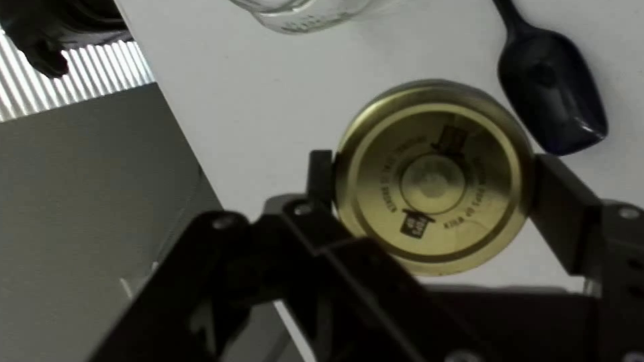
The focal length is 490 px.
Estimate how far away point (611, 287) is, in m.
0.088
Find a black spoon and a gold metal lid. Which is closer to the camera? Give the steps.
Black spoon: pixel (544, 75), depth ≈ 32.7 cm
Gold metal lid: pixel (434, 174), depth ≈ 15.4 cm
Depths: 15.4 < 32.7
Closer to the camera: gold metal lid
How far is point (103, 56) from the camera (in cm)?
95.9
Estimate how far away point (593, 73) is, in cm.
33.7
